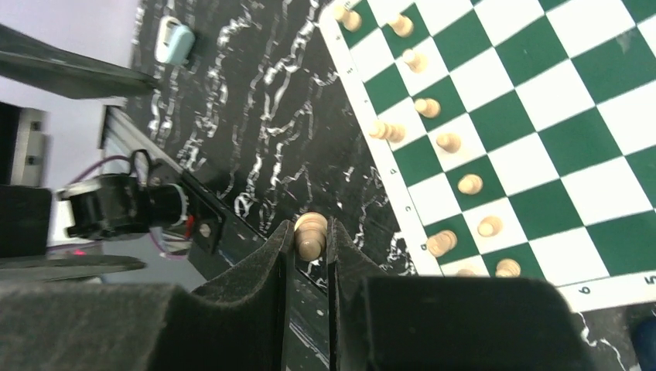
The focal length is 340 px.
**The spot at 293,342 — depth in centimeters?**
40.5

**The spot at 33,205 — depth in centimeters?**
18.1

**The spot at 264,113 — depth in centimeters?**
40.9

